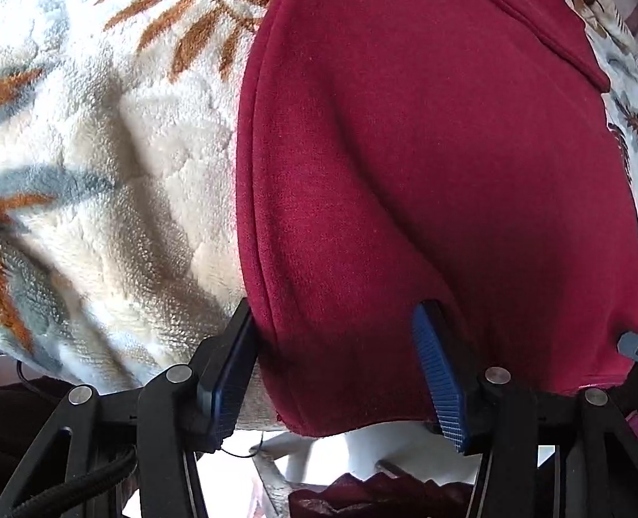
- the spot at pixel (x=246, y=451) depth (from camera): 49.5 cm
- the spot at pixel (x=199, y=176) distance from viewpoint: 10.8 cm
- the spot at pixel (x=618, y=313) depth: 19.1 cm
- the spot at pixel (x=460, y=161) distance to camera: 14.5 cm
